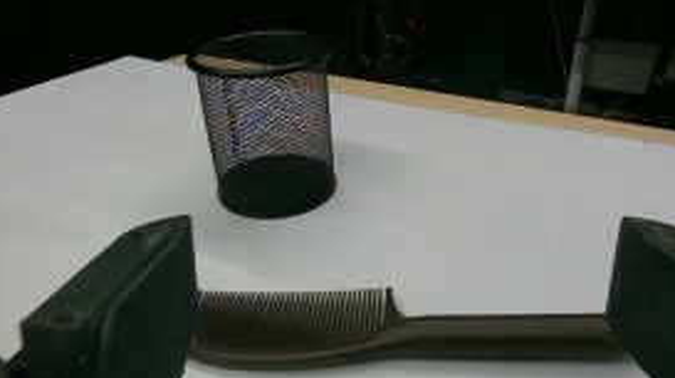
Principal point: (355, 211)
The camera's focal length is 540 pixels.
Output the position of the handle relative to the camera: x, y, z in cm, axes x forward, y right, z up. (22.7, 8.6, -5.3)
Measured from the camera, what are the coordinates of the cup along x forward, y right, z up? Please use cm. (33.0, -6.1, 2.4)
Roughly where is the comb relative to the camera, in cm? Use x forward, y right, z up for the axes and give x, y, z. (24.8, -1.3, -5.5)
